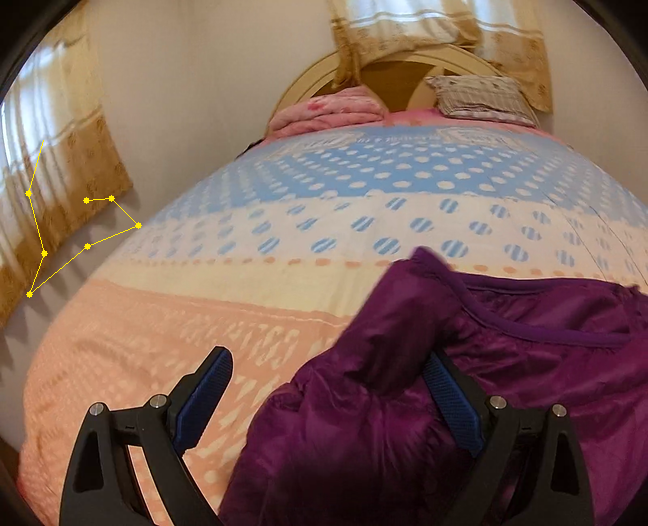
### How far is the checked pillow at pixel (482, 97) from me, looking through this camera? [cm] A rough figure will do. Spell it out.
Eighty-four centimetres

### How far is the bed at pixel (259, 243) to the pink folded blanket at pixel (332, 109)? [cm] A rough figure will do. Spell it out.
One hundred two centimetres

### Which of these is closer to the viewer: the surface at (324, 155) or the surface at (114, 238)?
The surface at (324, 155)

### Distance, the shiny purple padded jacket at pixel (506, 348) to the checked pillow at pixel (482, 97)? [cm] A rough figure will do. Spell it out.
One hundred forty-two centimetres

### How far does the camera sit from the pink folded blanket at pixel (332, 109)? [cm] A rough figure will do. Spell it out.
Ninety-nine centimetres

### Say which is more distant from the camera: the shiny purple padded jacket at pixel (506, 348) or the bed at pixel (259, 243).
The bed

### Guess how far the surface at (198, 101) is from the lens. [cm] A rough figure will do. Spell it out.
One hundred forty-four centimetres

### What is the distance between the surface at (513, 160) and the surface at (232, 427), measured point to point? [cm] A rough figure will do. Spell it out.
Sixty-seven centimetres

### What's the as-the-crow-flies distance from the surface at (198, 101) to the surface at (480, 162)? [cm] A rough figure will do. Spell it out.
Two hundred eight centimetres

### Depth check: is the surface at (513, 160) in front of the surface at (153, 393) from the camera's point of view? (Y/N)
N

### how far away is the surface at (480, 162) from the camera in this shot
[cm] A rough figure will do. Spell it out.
Forty centimetres

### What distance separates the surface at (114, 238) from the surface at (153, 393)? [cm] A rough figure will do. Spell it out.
One hundred forty-nine centimetres

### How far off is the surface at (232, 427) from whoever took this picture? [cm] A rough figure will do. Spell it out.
Fourteen centimetres

